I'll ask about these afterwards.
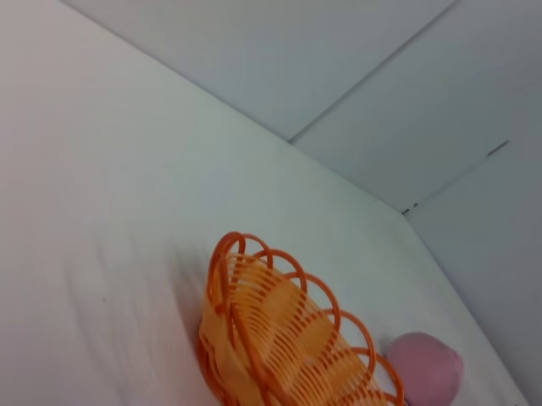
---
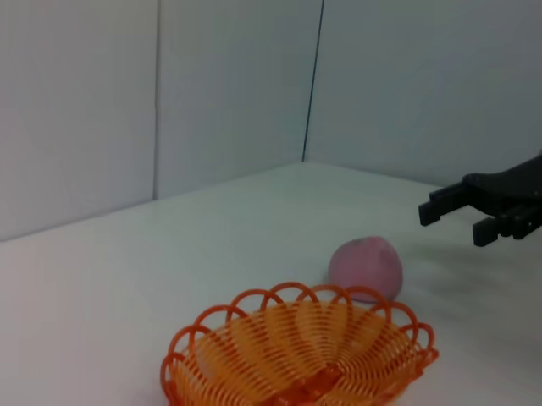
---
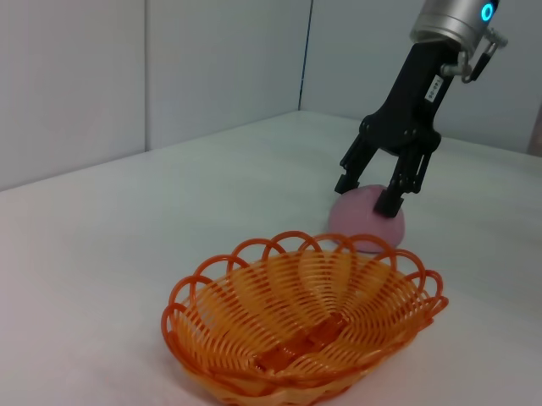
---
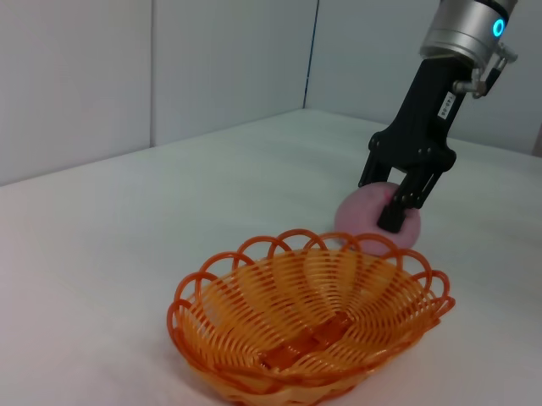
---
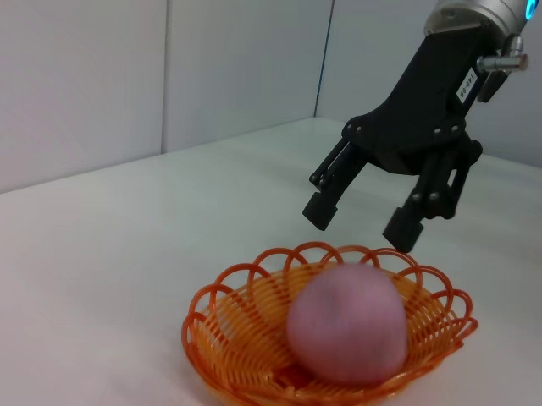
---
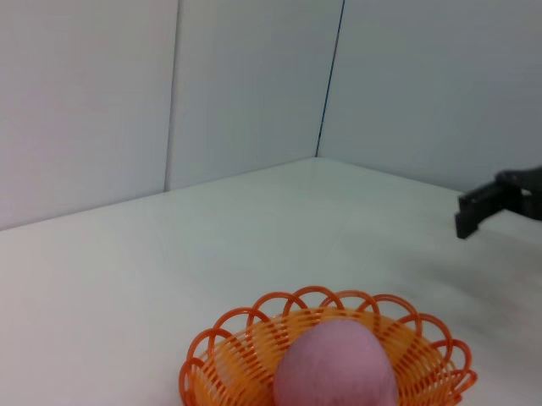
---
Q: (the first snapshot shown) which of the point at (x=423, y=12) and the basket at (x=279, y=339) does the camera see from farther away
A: the point at (x=423, y=12)
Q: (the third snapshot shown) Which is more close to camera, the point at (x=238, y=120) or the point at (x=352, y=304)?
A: the point at (x=352, y=304)
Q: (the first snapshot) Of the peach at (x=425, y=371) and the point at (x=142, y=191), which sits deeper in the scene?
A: the peach at (x=425, y=371)
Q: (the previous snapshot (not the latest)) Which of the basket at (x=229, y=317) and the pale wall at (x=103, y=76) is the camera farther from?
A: the pale wall
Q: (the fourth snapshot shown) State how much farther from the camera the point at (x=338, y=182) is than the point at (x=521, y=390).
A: 277 mm
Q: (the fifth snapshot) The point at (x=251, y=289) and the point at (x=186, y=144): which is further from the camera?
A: the point at (x=186, y=144)
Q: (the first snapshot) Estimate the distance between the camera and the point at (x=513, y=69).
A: 647 mm
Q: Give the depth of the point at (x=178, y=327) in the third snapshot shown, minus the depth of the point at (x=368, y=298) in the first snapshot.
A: -221 mm
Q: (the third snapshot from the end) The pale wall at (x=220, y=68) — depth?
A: 655 mm
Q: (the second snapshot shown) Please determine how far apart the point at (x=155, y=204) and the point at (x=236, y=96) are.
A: 190 mm
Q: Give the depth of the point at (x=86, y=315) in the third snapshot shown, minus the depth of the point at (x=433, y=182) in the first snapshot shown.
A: -518 mm
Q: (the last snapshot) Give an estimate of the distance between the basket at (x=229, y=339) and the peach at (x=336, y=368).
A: 71 mm
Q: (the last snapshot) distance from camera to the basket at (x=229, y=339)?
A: 287 mm
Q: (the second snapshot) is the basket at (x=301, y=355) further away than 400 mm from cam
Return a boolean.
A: false
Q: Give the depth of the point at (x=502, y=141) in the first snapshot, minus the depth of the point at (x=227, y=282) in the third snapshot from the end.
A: 497 mm
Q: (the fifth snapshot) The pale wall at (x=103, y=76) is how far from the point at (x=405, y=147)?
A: 317 mm
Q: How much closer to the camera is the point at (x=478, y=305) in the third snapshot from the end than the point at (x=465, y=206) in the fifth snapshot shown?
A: 199 mm
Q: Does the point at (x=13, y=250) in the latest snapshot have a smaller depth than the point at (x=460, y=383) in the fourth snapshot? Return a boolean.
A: false
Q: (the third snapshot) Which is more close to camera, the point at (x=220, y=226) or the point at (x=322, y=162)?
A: the point at (x=220, y=226)
